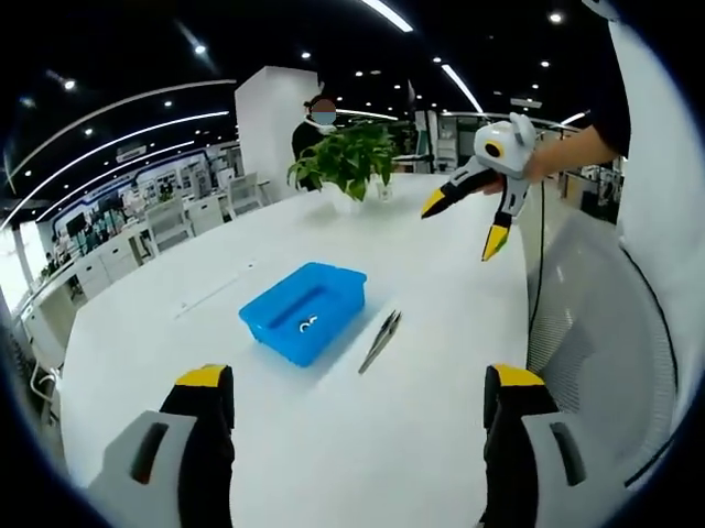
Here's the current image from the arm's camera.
**Question:** How far off is the container at (303, 311) from whoever took this picture? Measure in meters.
**Answer:** 0.364

**Question:** Estimate the distance from the camera to the spot at pixel (415, 397). Measure in meters.
**Answer:** 0.215

**Question:** Where along the depth axis is the spot at pixel (331, 204), counting from the camera? Measure in meters.
**Answer:** 1.021

**Question:** Does the spot at pixel (424, 289) or the spot at pixel (257, 158) sit farther from the camera?
**Answer:** spot at pixel (257, 158)

**Question:** Can you tell if the spot at pixel (345, 399) is closer to the camera than the spot at pixel (282, 277)? (yes/no)
**Answer:** yes

**Question:** How far is the spot at pixel (412, 278) from me, looking through this camera? Measure in meters.
**Answer:** 0.425

**Question:** How far apart, point to point, are the container at (303, 311) and the spot at pixel (415, 397)? Measure in meters.
**Answer:** 0.221

